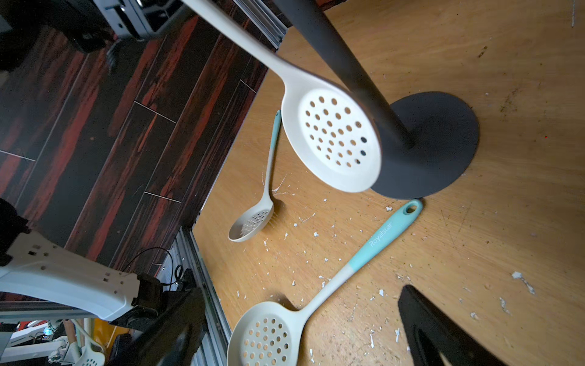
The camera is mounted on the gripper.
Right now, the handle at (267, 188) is 35.3 centimetres from the gripper tips.
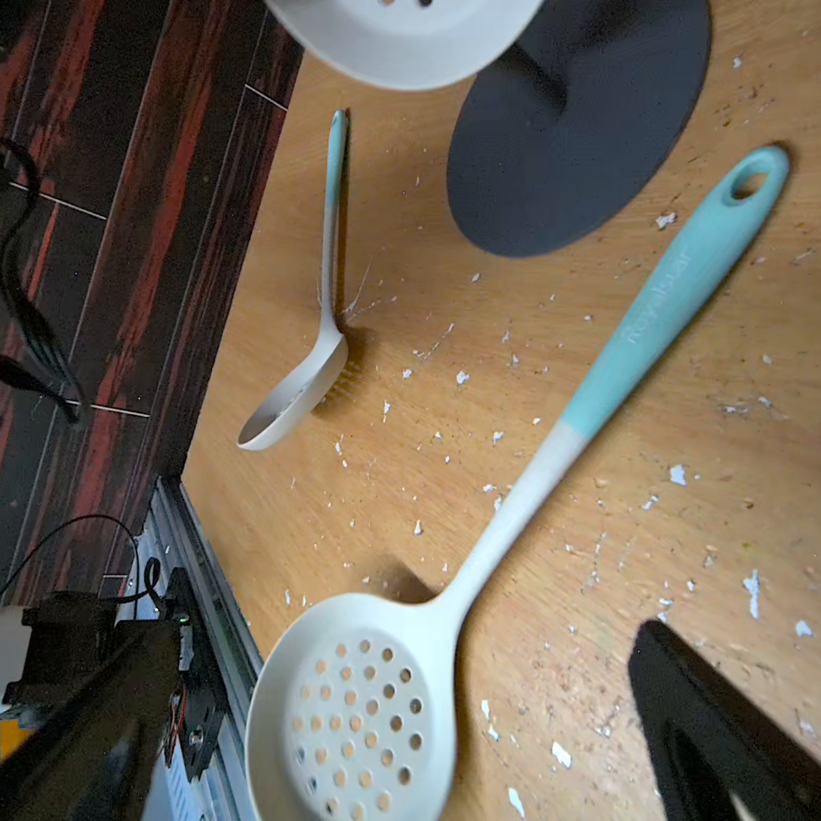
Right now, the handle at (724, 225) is 16.4 centimetres from the gripper tips.
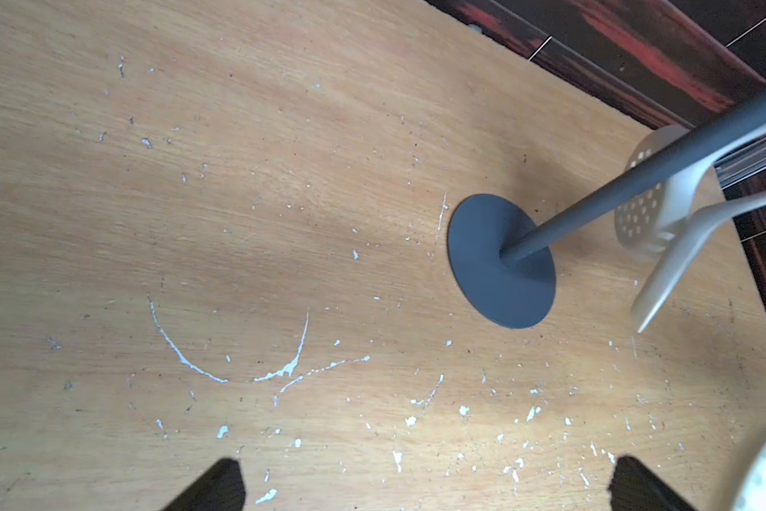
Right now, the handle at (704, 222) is 26.4 centimetres from the gripper tips.
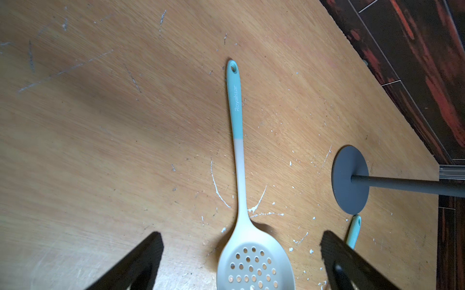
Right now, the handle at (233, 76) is 19.7 centimetres from the gripper tips.
